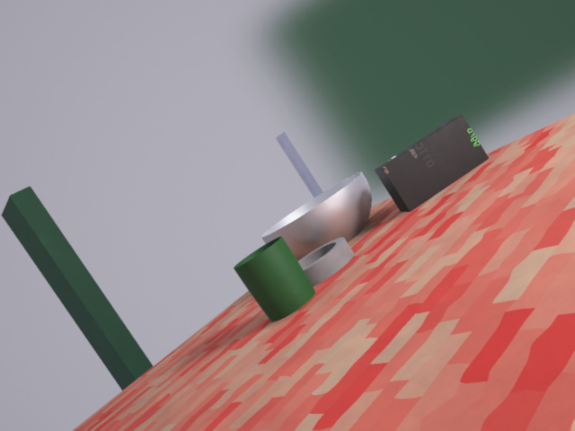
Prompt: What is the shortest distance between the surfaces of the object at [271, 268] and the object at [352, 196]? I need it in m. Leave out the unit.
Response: 0.11

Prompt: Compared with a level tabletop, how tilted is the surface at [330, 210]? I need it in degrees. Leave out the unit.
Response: 84

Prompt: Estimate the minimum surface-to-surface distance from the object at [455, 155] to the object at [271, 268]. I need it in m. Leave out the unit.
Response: 0.19

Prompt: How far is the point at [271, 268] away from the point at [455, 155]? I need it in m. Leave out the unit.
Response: 0.32

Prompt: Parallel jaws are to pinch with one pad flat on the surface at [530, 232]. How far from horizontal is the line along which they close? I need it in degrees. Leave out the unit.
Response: 90

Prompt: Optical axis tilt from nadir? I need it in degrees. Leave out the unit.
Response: 86

